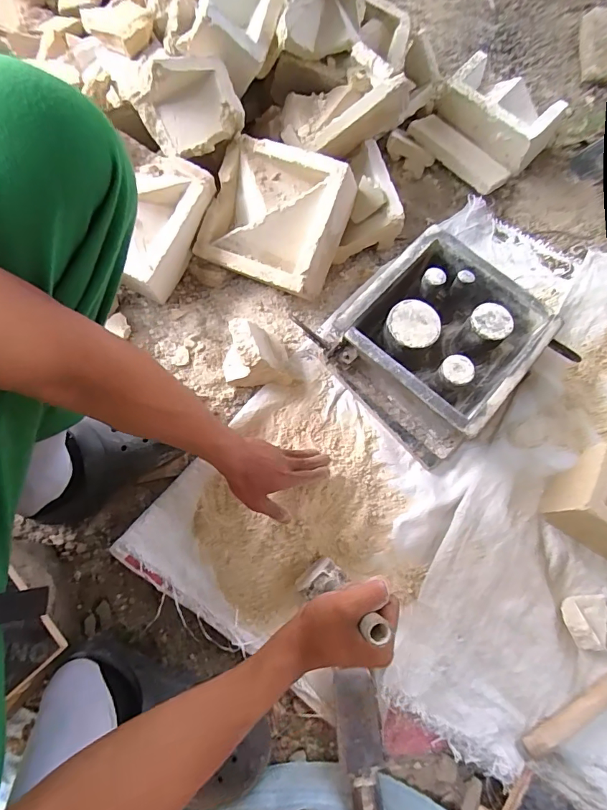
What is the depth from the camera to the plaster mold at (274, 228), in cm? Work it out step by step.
Edge pixels: (298, 148), (253, 280)
True span parallel to the image plane ~ 22.6 cm
Apparent span = sqrt((298 - 253)**2 + (280 - 148)**2) = 139 px
Focal length ~ 430 px
Depth = focal length * true span / apparent span = 430 * 22.6 / 139 = 69.9 cm
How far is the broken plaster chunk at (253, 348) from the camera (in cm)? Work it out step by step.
Edge pixels: (222, 364), (290, 363)
True span parallel to the image plane ~ 10.3 cm
Apparent span = sqrt((290 - 222)**2 + (364 - 363)**2) = 68 px
Depth = focal length * true span / apparent span = 430 * 10.3 / 68 = 65.1 cm
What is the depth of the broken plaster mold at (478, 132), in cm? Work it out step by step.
Edge pixels: (521, 78), (448, 170)
True span parallel to the image plane ~ 22.5 cm
Apparent span = sqrt((521 - 448)**2 + (170 - 78)**2) = 117 px
Depth = focal length * true span / apparent span = 430 * 22.5 / 117 = 82.7 cm
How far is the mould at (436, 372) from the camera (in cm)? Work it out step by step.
Edge pixels: (358, 398), (514, 281)
True span parallel to the image plane ~ 29.9 cm
Apparent span = sqrt((514 - 358)**2 + (398 - 281)**2) = 195 px
Depth = focal length * true span / apparent span = 430 * 29.9 / 195 = 65.9 cm
